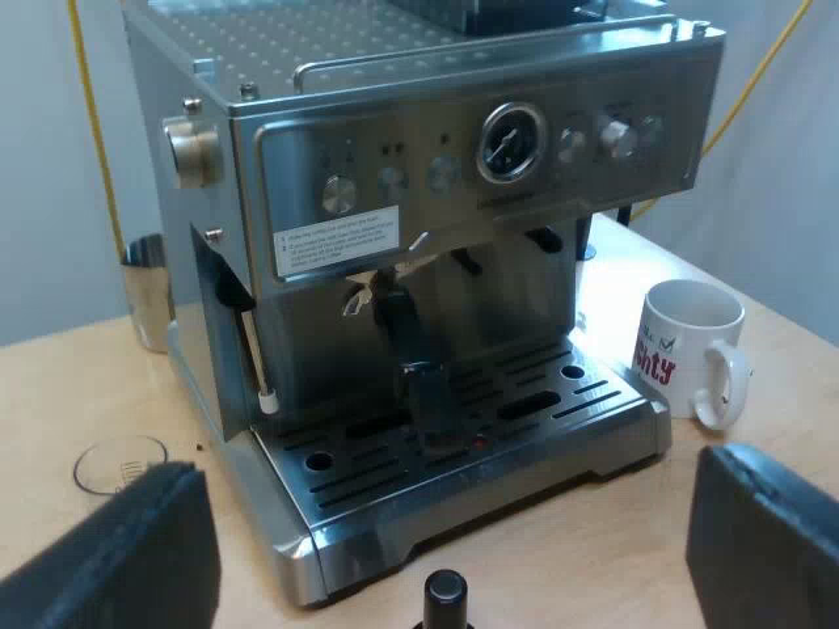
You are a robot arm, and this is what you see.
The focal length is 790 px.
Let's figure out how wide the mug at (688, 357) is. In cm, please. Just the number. 9.5
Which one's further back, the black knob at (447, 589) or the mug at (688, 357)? mug
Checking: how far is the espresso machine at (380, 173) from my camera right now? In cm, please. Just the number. 39.9
